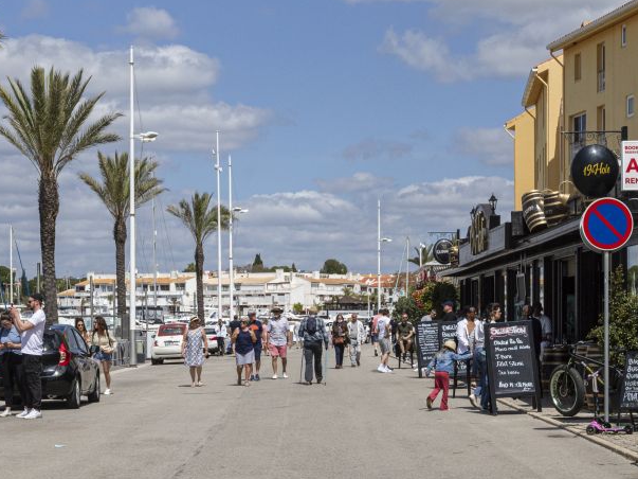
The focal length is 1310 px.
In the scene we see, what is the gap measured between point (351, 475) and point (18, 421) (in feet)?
30.6

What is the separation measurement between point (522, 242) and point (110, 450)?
1991cm

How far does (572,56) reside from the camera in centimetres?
5268

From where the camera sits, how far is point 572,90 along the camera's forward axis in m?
52.7

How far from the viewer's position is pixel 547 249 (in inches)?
1256

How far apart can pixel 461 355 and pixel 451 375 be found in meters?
0.62

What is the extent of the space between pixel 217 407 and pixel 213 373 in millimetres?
15454

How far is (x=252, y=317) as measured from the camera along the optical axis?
103 feet

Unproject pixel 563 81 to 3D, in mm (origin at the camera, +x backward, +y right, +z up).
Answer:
(-54134, 10104, 6534)

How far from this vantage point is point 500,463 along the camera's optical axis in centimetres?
1385

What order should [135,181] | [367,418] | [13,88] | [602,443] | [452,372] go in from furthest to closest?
[135,181]
[13,88]
[452,372]
[367,418]
[602,443]

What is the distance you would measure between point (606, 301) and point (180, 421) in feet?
22.3

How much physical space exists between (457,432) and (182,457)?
454 centimetres

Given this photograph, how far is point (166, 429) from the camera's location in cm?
1836

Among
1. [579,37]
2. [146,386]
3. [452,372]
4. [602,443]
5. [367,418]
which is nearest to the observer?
[602,443]

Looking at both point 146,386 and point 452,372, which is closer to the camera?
point 452,372

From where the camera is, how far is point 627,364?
17354mm

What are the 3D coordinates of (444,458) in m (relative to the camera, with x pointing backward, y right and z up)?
(-14.37, 1.39, -2.40)

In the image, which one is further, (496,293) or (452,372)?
(496,293)

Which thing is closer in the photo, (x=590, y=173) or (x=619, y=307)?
(x=619, y=307)

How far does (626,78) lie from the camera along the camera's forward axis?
153ft

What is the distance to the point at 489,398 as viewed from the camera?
21296 millimetres

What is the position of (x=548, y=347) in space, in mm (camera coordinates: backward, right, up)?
(-22281, 3919, -1834)
